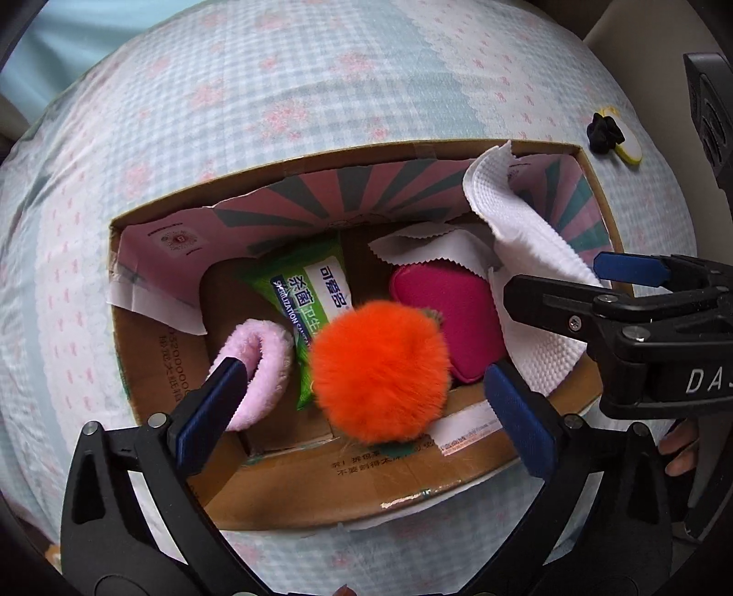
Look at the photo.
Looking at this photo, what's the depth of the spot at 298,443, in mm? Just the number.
187

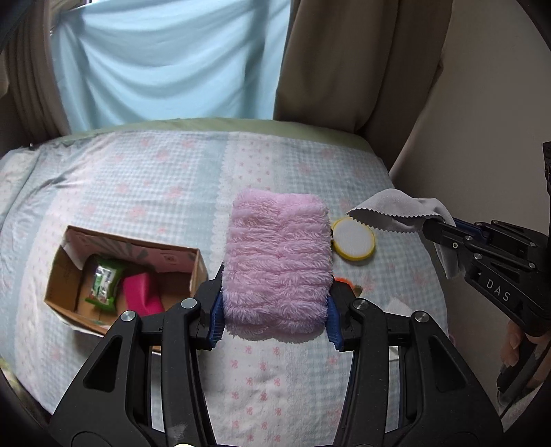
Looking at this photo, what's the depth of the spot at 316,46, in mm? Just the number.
534

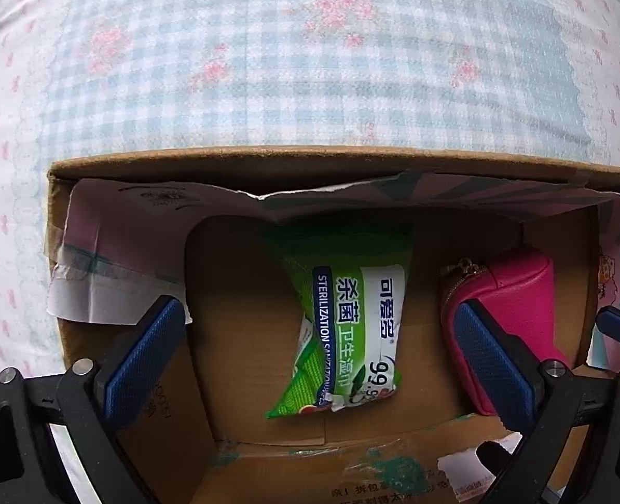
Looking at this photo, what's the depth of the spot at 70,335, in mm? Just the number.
79

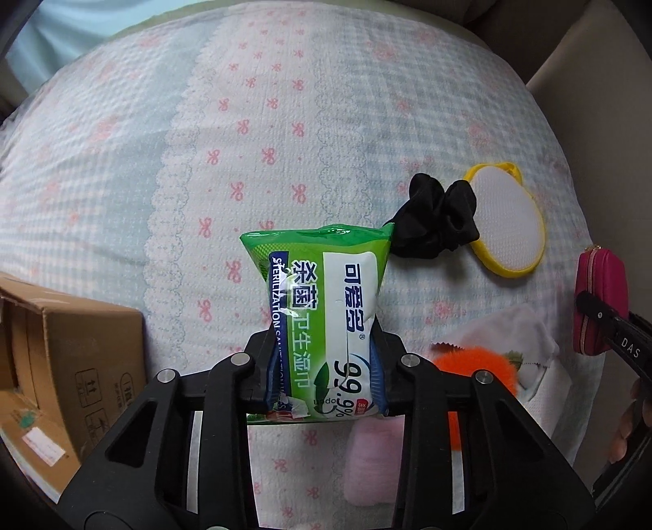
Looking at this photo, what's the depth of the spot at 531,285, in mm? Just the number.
187

